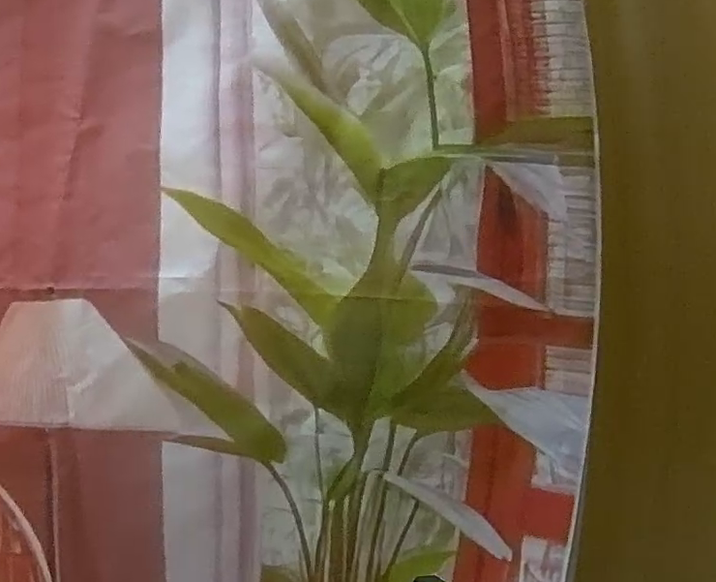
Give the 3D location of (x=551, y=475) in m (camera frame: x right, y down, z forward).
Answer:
(0.183, 0.159, 0.632)

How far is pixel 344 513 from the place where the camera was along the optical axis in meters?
0.656

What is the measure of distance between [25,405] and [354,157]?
386mm

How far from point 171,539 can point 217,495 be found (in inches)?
2.61

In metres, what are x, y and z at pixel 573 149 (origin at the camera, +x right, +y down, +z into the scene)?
(0.199, -0.130, 0.627)

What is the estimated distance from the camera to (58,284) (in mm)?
631

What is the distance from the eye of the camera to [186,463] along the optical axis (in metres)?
0.642

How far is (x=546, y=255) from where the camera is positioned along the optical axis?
63.0cm

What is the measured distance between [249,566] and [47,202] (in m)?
0.402

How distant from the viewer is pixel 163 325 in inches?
24.91

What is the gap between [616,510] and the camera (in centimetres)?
63.1

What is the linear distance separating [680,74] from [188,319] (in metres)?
0.525

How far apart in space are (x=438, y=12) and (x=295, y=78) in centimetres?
14.8

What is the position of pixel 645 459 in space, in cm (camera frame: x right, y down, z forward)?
(27.7, 14.2, 62.9)

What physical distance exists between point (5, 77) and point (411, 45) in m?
0.393

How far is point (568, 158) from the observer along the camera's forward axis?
0.627 meters

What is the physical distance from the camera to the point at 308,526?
65.8 centimetres

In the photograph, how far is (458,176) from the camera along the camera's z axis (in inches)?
24.83
